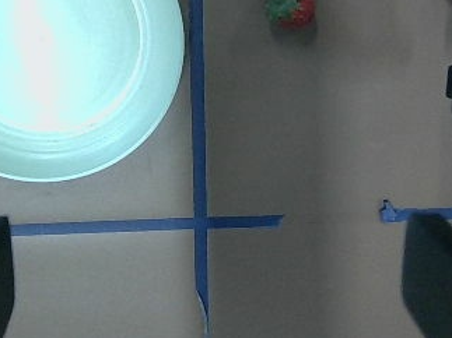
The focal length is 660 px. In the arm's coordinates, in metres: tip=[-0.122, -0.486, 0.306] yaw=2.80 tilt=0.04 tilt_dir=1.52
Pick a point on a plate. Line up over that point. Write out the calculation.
Plate: pixel (34, 18)
Spot straight below the gripper: (181, 29)
Offset right in the image ≈ -0.100 m
Offset up in the image ≈ 0.007 m
Image right, in the arm's axes = (cos(yaw), sin(yaw)) = (cos(2.80), sin(2.80)) = (-0.942, 0.335)
Image up, in the arm's axes = (-sin(yaw), cos(yaw)) = (-0.335, -0.942)
Move = offset right * image right + offset up * image up = -0.100 * (-0.942, 0.335) + 0.007 * (-0.335, -0.942) = (0.092, -0.040) m
New position = tip + move = (-0.122, -0.486) + (0.092, -0.040) = (-0.030, -0.526) m
Distance to move = sqrt(0.092^2 + (-0.040)^2) = 0.100 m
Lined up before the move (within 0.02 m)? 0.100 >= 0.02, so no
